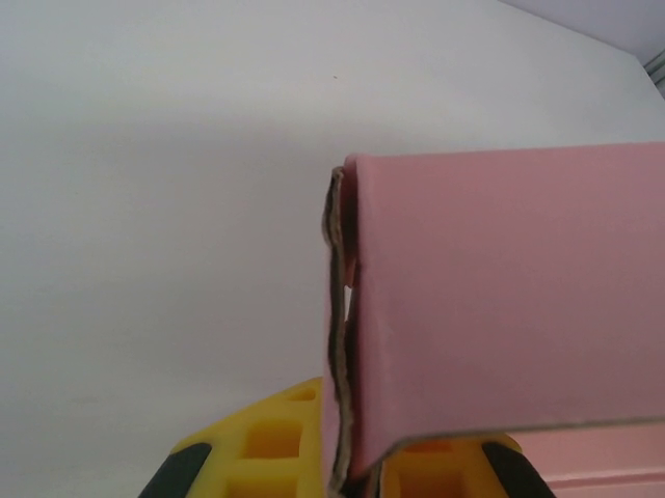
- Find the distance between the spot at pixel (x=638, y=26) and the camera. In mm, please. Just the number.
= 592
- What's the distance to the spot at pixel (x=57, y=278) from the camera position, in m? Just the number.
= 0.183
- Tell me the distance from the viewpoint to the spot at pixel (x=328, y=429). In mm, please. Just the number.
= 66
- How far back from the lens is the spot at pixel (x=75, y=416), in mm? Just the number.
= 164
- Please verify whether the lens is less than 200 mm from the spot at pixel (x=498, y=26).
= no
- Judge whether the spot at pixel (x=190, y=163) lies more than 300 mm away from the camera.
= no
